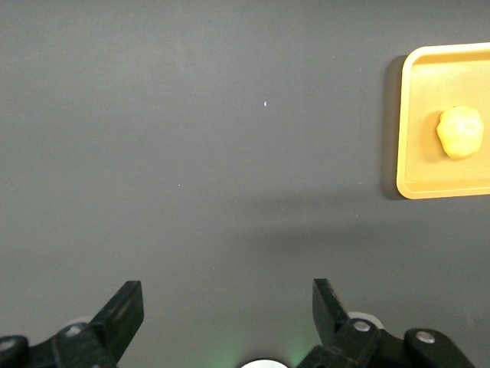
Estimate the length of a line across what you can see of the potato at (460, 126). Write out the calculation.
Physical size ≈ 8.9 cm
Edge pixels: (460, 106), (460, 159)
Size in pixels = 159 - 106 = 53 px
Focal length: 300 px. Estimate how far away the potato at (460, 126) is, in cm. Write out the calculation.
Distance from the camera = focal length * physical size / size in pixels = 300 * 8.9 / 53 = 50.4 cm
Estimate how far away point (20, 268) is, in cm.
59.1
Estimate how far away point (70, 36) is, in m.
0.50
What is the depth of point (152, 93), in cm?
52.2
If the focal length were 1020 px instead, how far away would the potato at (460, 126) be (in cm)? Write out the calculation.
Distance from the camera = focal length * physical size / size in pixels = 1020 * 8.9 / 53 = 171.3 cm
